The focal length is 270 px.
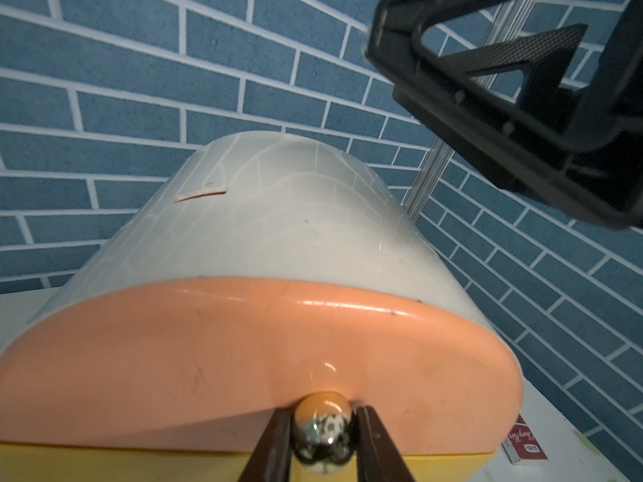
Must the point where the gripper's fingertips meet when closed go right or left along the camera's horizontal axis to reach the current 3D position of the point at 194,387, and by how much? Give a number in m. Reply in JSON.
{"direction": "left", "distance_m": 0.039}

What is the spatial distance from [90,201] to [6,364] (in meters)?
0.306

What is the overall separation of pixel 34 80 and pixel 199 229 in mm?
275

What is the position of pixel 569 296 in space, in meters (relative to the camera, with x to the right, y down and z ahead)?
(0.417, 0.088, 0.444)

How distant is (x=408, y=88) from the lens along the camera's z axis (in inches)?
3.21

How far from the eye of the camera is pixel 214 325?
0.072m

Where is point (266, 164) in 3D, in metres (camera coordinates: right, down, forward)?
(-0.030, -0.038, 0.149)

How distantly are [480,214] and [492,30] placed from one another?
30.6 centimetres

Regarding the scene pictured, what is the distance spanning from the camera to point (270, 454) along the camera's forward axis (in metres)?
0.068

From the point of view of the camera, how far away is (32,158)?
0.266 meters

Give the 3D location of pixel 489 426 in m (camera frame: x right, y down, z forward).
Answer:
(0.073, 0.075, 0.111)

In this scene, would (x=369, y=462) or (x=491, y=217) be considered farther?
(x=491, y=217)

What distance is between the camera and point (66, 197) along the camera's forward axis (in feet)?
0.973

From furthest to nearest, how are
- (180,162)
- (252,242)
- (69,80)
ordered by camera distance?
(180,162) > (69,80) > (252,242)

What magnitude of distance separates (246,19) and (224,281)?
12.57 inches

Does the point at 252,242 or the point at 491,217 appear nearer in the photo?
the point at 252,242

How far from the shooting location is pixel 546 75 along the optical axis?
113 mm

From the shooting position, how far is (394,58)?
0.261 ft

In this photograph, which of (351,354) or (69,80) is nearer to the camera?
(351,354)

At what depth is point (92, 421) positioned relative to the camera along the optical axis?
0.265 feet

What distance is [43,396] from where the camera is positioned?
0.075 m

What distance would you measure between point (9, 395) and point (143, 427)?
3.5cm

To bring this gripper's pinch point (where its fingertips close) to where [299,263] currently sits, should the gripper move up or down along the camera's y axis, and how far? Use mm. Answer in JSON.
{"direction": "up", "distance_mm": 50}

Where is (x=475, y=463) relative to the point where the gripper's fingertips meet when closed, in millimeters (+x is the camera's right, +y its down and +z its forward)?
(75, 47, 34)

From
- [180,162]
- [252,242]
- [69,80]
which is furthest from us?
[180,162]

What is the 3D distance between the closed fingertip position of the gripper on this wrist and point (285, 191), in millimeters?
86

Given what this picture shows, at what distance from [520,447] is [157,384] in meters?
0.452
